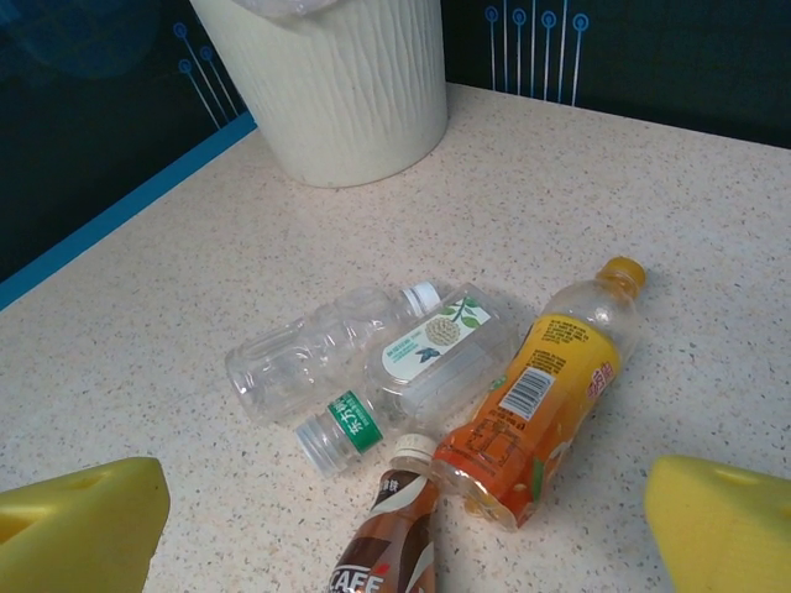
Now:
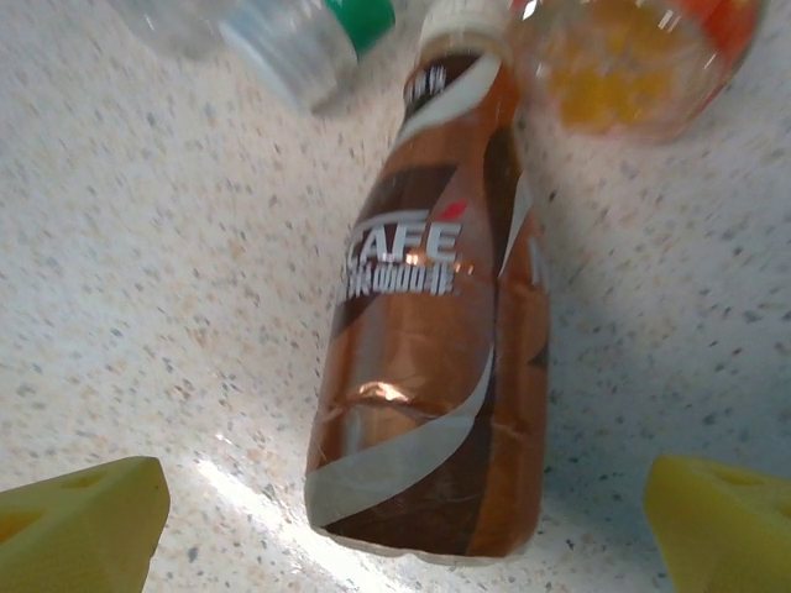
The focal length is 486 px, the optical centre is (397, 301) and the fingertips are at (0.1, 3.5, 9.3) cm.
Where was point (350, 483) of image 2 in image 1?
out of view
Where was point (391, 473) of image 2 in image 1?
out of view
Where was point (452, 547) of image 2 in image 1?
out of view
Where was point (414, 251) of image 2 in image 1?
[360, 589]
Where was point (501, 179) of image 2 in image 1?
[410, 552]
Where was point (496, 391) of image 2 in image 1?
out of view
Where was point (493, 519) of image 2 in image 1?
out of view
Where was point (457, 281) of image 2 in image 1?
out of view
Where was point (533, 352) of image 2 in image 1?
out of view
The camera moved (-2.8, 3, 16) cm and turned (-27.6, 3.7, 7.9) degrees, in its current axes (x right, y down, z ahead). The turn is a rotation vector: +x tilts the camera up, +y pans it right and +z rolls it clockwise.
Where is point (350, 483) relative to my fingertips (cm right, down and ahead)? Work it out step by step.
Match in image 1: out of view, so can't triangulate
Depth by eye ≈ 10.1 cm
Right of the camera = (x − centre x) × depth / focal length = (350 − 397) × 10.1 / 486 = -1.0 cm
Down from the camera = (y − centre y) × depth / focal length = (483 − 301) × 10.1 / 486 = 3.8 cm
From the fingertips = (right, down, depth) − fingertips = (-1.0, 3.8, 10.1) − (0.1, 3.5, 9.3) = (-1.1, 0.3, 0.8) cm
Between the fingers? maybe
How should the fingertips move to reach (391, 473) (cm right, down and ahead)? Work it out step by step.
Match in image 1: out of view, so can't triangulate
Depth by eye ≈ 9.8 cm
Right of the camera = (x − centre x) × depth / focal length = (391 − 397) × 9.8 / 486 = -0.1 cm
Down from the camera = (y − centre y) × depth / focal length = (473 − 301) × 9.8 / 486 = 3.5 cm
From the fingertips = (right, down, depth) − fingertips = (-0.1, 3.5, 9.8) − (0.1, 3.5, 9.3) = (-0.2, 0.0, 0.5) cm
Between the fingers? yes
